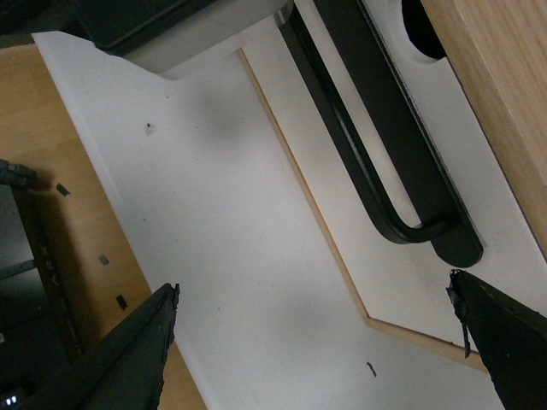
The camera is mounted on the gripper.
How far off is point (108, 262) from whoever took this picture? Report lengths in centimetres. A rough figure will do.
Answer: 95 centimetres
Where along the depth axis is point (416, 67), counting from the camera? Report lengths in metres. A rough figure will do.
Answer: 0.15 metres
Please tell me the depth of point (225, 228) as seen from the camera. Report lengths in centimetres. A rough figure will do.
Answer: 30 centimetres
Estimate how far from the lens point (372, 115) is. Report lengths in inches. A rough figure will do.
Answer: 7 inches
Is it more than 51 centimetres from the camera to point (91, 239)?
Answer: yes
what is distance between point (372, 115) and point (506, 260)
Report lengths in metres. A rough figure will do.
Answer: 0.09 metres
